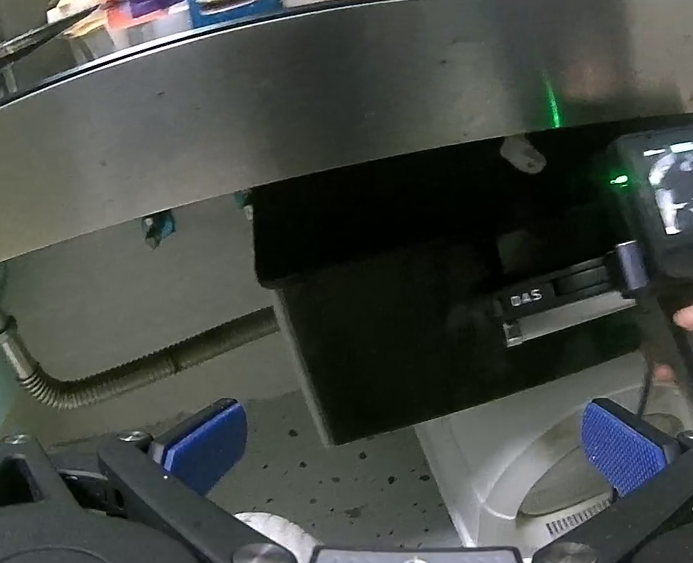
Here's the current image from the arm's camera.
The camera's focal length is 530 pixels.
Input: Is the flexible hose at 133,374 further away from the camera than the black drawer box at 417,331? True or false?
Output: true
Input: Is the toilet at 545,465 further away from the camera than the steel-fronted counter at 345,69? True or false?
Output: true
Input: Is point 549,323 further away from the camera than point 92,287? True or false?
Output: false
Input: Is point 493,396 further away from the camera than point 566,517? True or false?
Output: false
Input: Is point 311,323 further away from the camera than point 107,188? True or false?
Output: true
